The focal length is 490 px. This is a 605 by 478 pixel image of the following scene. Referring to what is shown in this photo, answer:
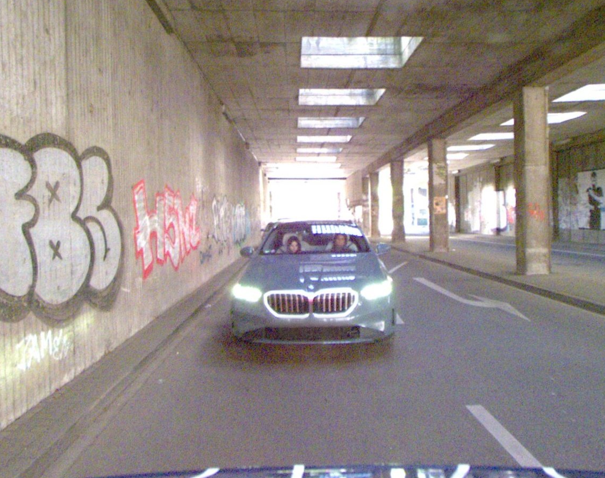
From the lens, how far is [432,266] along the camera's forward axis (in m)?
14.9

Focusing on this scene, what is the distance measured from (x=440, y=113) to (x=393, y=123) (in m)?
2.15

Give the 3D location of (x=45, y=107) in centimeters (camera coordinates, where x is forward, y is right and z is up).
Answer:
(417, -224, 114)

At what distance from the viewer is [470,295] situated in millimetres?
9574

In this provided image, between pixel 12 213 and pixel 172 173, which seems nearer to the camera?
pixel 12 213

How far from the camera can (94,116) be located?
5155 millimetres

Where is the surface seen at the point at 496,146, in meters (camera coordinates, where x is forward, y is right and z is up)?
(24.67, 9.86, 4.70)

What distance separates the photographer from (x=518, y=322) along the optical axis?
7.31 meters

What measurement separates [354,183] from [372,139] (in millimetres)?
19221

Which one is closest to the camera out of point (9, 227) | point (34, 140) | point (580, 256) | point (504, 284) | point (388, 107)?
point (9, 227)

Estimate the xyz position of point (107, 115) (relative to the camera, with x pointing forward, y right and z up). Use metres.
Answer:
(5.56, -2.26, 1.43)

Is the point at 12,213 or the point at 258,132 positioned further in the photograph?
the point at 258,132

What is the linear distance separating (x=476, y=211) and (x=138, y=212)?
3328 centimetres

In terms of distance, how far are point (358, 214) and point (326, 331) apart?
33.6m

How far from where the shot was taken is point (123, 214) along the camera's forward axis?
19.7ft

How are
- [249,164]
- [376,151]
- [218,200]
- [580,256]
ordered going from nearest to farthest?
[218,200], [580,256], [249,164], [376,151]

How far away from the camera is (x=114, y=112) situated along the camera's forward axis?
5.77 m

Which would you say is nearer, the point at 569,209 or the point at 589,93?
the point at 589,93

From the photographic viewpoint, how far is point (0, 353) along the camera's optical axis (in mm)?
3491

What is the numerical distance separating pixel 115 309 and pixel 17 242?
86.3 inches

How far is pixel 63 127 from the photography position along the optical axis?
447 centimetres

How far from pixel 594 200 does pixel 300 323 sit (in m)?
21.5

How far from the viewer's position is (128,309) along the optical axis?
20.1ft
